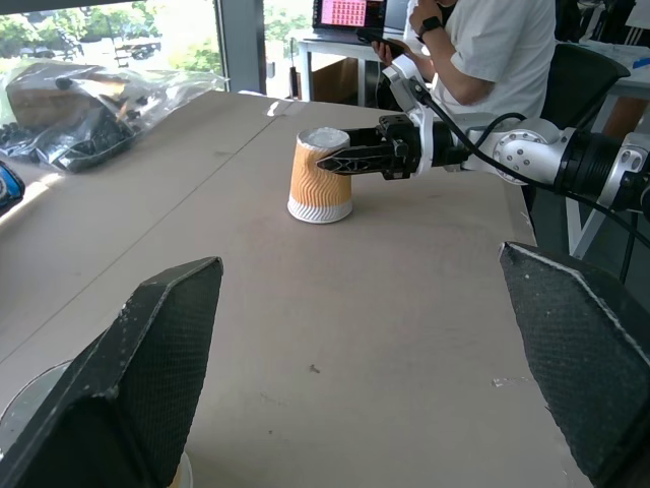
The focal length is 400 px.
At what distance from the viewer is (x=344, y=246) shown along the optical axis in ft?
1.303

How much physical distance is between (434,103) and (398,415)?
10.76 inches

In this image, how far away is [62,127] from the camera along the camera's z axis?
521mm

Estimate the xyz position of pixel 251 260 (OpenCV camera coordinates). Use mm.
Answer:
(-69, 16, 374)

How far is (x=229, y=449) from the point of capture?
0.231 m

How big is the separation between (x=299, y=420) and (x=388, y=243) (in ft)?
0.679

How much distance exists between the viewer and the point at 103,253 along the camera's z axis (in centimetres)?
37.3

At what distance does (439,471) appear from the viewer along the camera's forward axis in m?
0.225

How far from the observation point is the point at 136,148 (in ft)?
1.847

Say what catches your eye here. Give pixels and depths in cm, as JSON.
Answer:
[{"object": "white shirt", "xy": [489, 50], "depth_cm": 96.6}]

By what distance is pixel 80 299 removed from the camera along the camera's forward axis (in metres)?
0.324

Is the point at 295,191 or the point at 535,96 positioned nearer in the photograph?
the point at 295,191

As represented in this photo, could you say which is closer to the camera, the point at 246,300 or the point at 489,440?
the point at 489,440

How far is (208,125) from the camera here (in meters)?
0.644

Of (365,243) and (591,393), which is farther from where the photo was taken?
(365,243)

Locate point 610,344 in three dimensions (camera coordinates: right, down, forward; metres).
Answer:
(0.046, 0.016, 0.063)

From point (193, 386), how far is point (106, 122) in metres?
0.559

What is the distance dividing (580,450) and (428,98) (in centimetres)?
35.3
